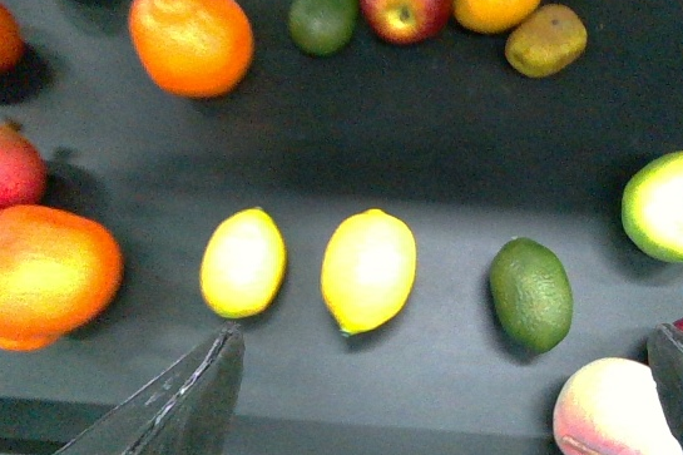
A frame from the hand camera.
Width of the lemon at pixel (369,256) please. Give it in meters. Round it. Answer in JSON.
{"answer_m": 0.06}
